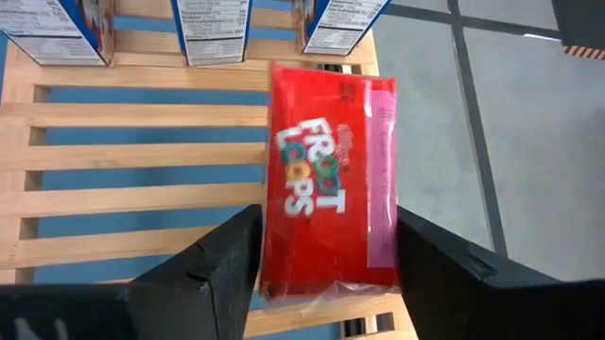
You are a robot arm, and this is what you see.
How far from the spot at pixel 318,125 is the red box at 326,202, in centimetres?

2.3

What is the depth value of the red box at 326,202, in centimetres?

9.0

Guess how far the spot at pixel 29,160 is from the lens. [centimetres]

17.7

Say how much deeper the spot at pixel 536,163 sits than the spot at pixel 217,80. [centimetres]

138.5

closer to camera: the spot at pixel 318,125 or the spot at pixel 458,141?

spot at pixel 318,125

